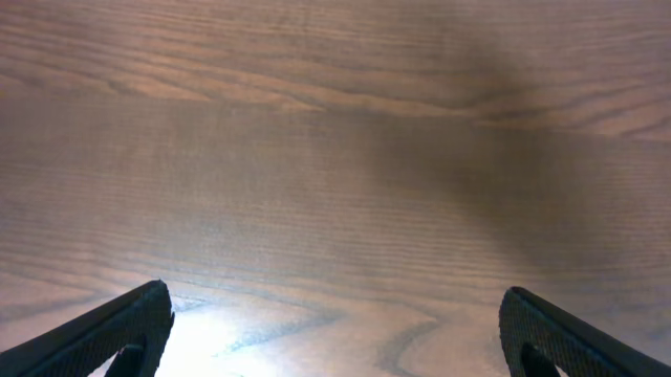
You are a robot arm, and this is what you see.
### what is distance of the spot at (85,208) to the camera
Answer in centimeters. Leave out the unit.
29.5

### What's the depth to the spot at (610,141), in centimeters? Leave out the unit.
32.0

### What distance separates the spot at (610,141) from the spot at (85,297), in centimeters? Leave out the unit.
49.0

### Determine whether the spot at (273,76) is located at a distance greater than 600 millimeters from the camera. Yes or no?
No

